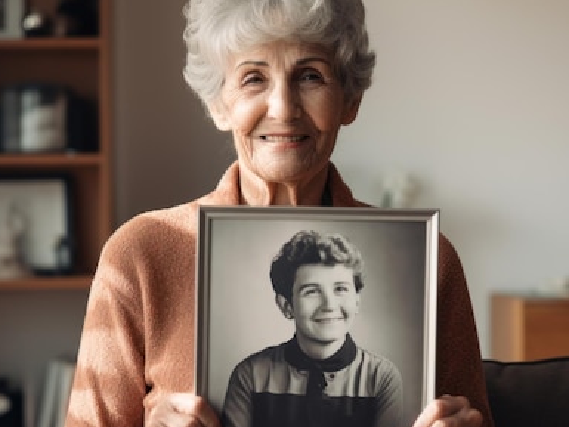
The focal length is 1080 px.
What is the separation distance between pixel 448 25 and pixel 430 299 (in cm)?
275

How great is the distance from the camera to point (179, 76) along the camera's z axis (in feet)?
12.1

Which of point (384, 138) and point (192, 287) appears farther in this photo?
point (384, 138)

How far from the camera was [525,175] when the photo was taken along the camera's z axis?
380cm

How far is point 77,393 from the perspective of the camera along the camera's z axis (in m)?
1.34

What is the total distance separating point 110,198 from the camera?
330cm

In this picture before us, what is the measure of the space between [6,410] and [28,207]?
63 cm

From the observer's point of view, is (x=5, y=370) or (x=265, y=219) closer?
(x=265, y=219)

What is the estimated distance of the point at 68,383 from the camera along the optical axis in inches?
131

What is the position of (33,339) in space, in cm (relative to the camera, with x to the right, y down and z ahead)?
(-83, 41, 360)

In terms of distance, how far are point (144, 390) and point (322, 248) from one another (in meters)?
0.33

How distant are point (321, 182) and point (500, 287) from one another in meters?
2.49

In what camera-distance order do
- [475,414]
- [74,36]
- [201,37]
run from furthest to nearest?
1. [74,36]
2. [201,37]
3. [475,414]

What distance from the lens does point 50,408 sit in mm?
3337

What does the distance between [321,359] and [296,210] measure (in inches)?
6.5

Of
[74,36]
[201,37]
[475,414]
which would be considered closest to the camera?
[475,414]

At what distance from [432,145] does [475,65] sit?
0.33m

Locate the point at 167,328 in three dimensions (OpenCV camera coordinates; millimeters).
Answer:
(-145, 144, 1352)

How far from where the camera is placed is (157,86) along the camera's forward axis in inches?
146

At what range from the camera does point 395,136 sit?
3787mm

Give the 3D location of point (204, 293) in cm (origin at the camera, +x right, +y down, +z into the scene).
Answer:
(-9, 9, 119)

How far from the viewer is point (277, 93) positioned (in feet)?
4.24

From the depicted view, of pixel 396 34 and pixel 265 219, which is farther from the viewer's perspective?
pixel 396 34
